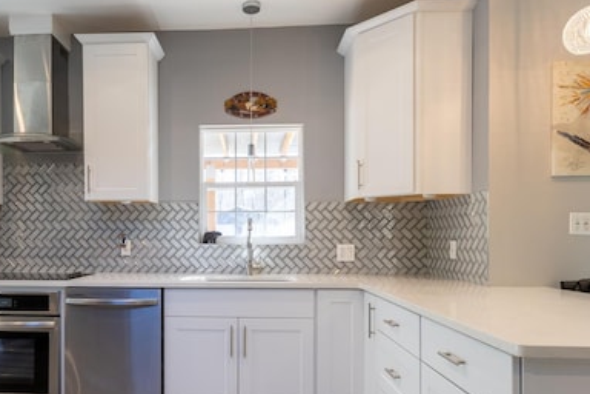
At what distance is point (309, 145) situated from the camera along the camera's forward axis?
3.22m

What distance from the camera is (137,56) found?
2793 millimetres

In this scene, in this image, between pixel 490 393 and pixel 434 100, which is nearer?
pixel 490 393

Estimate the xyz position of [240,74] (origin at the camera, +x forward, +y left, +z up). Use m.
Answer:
(3.19, 0.44, 0.91)

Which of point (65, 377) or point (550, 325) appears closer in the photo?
point (550, 325)

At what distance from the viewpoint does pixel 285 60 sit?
324 centimetres

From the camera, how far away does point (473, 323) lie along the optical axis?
52.3 inches

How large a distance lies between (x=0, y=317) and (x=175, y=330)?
1.11 m

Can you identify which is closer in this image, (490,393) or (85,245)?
(490,393)

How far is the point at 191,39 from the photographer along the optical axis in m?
3.16

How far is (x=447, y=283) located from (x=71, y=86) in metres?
2.98

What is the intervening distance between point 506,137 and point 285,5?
5.35ft

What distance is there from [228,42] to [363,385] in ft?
8.49

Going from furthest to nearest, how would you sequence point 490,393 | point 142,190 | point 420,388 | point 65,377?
point 142,190, point 65,377, point 420,388, point 490,393

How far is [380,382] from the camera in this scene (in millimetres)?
2182

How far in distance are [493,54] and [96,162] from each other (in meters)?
2.48

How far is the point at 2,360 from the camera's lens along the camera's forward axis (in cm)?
220

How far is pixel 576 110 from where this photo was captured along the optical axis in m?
2.49

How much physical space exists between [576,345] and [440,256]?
187 cm

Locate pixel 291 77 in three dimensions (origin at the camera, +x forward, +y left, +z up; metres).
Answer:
(3.23, 0.06, 0.88)

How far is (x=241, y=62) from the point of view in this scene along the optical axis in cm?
319

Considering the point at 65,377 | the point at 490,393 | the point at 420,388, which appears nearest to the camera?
the point at 490,393

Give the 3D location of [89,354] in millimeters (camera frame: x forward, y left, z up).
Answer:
(2255, 1267, -972)
